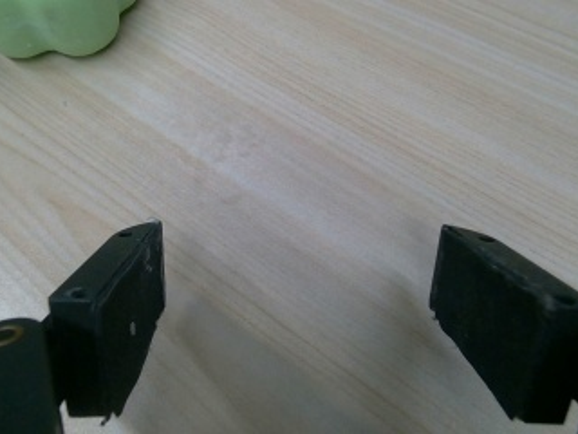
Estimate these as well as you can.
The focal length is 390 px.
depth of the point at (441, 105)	0.138 m
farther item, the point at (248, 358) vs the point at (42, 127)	the point at (42, 127)
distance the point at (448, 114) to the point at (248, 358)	0.103 m
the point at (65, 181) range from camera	0.121 m
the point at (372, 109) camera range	0.137 m
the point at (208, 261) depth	0.114 m
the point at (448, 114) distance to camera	0.137 m
